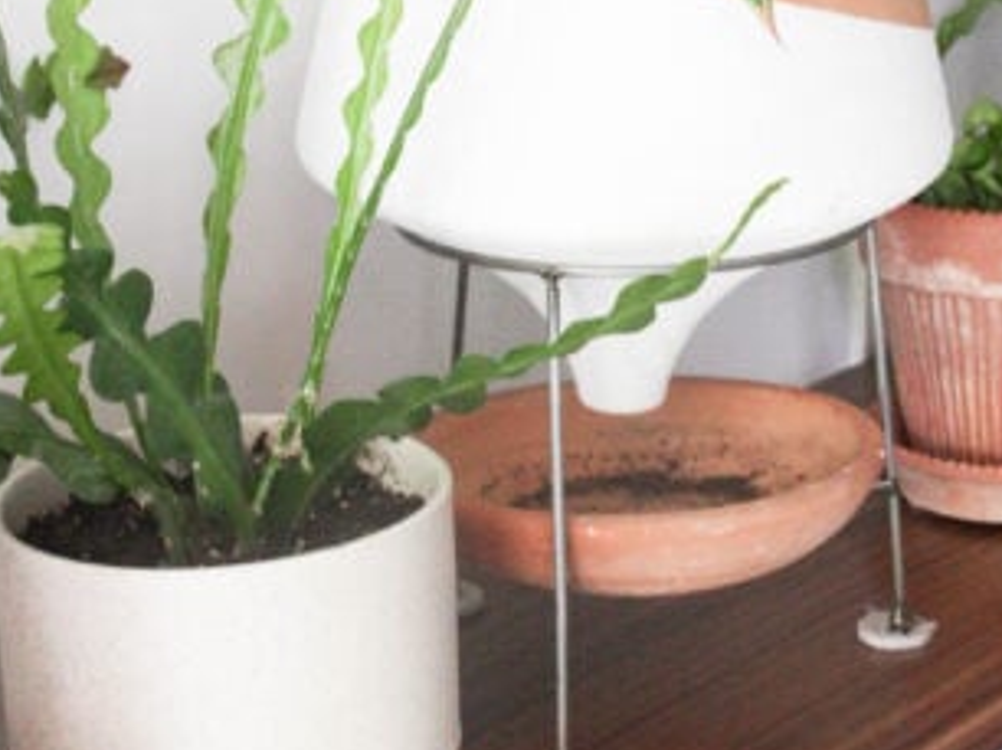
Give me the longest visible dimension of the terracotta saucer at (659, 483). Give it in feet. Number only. 0.5
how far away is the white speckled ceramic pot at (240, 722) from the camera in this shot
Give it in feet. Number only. 4.8
